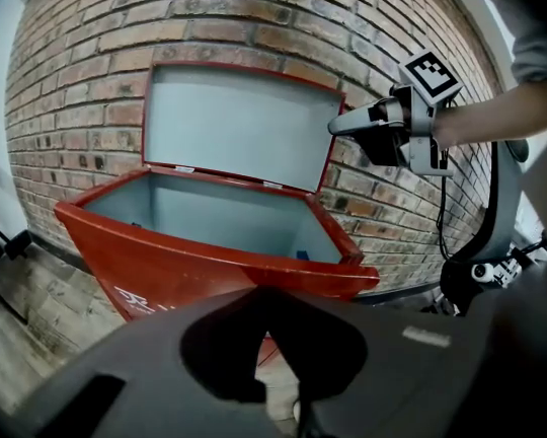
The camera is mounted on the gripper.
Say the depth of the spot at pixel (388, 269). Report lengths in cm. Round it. Looks like 58 centimetres.
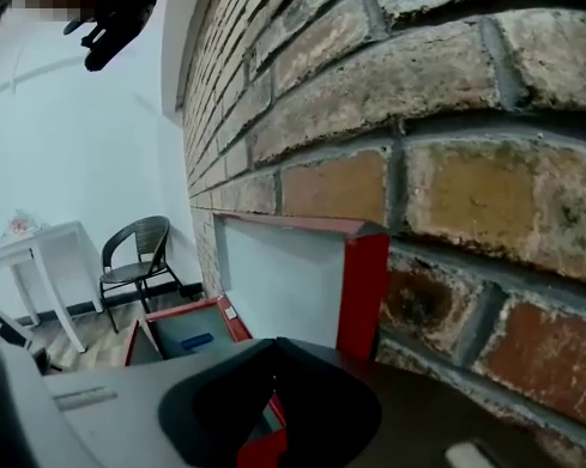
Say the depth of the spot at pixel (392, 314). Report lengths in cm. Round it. Looks like 10 centimetres.
